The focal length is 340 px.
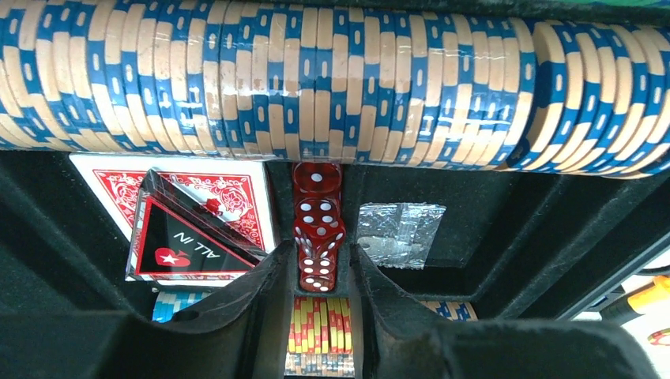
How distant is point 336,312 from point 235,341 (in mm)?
141

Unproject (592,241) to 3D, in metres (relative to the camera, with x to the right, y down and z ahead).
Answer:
(0.088, 0.017, 0.116)

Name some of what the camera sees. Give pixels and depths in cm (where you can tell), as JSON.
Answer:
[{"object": "black triangular marker", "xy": [186, 245], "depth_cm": 13.5}, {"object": "small clear plastic bag", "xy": [399, 233]}, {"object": "black case", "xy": [513, 213], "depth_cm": 14.5}, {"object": "red-backed card", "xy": [245, 197], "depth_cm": 12.6}]

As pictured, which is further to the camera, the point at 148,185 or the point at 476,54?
the point at 148,185

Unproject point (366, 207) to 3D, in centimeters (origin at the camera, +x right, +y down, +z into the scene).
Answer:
(1.2, 0.7, 15.3)

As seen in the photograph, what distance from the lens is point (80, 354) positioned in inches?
1.21

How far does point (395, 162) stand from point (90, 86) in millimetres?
70

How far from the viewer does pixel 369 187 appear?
0.473ft

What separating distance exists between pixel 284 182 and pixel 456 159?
66mm

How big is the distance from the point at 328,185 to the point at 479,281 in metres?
0.105

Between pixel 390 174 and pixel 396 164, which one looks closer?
pixel 396 164

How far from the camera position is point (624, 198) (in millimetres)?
100

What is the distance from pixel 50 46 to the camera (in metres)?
0.068

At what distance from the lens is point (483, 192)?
147 mm

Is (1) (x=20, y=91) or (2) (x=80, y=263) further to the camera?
(2) (x=80, y=263)

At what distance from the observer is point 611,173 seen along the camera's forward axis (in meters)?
0.089

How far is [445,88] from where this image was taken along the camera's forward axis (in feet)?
0.234

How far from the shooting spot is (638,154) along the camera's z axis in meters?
0.080
